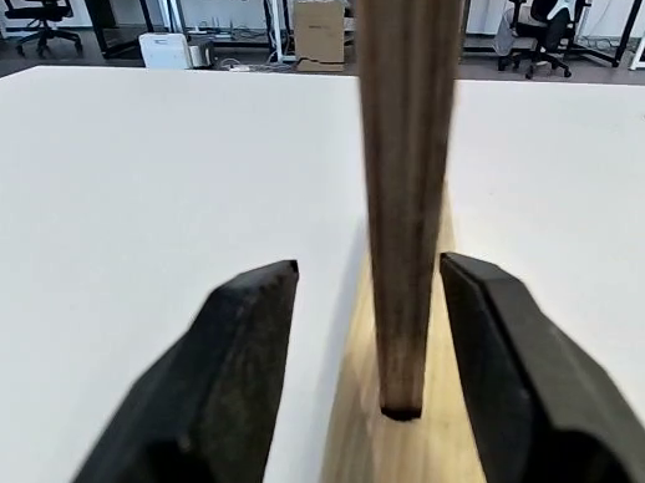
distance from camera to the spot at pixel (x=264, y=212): 0.241 meters
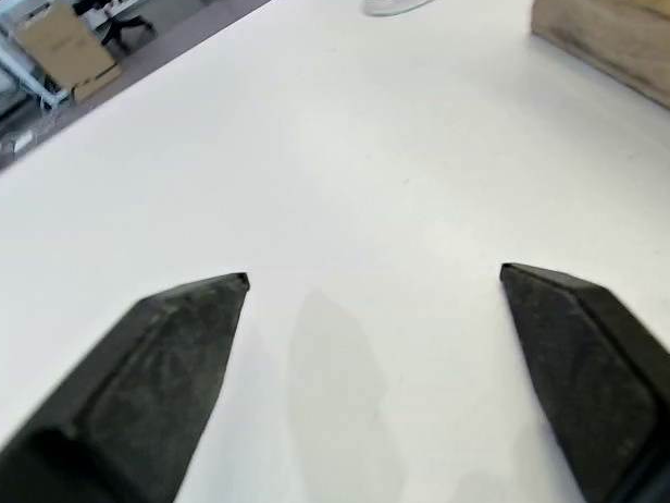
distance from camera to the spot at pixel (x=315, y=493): 0.090 meters
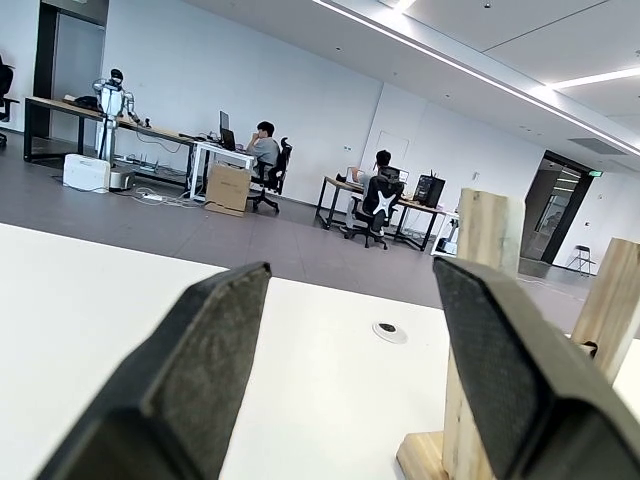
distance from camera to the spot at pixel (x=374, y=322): 0.540 meters
